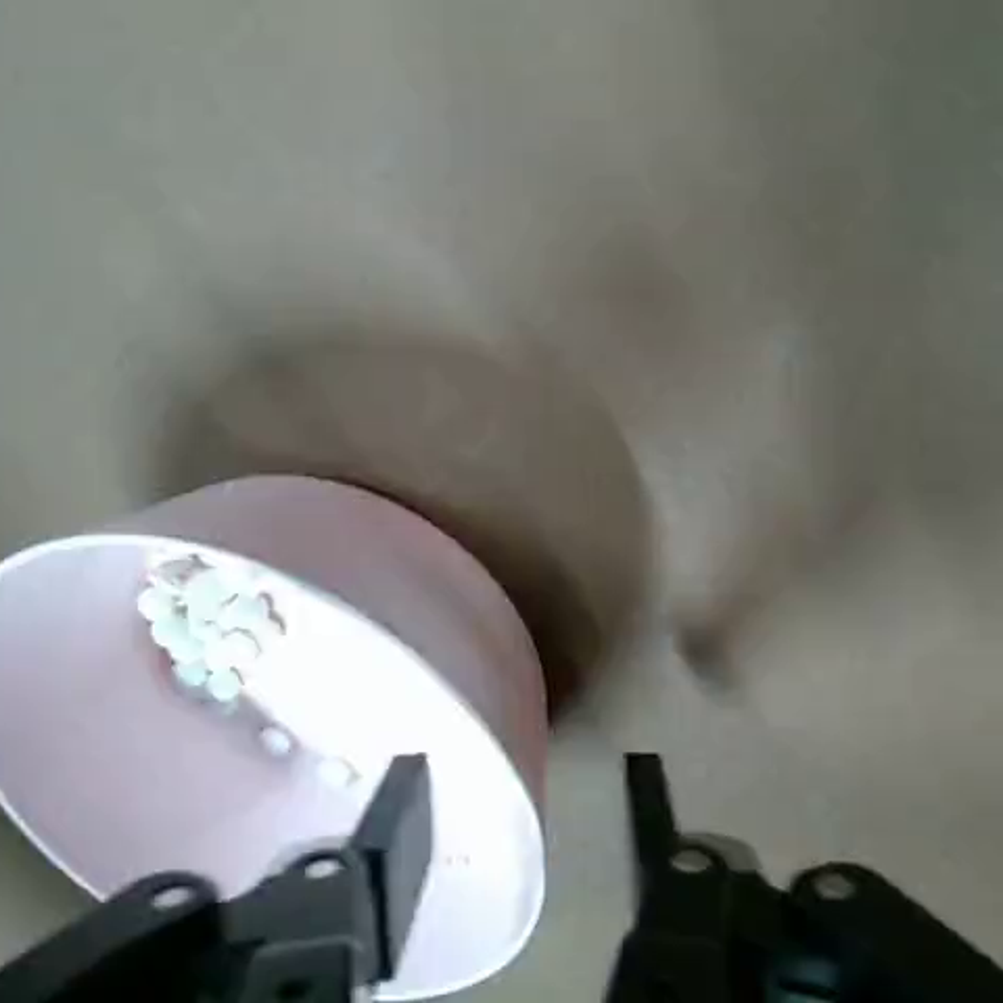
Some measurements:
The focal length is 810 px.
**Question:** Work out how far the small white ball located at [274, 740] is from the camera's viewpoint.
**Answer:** 201 mm

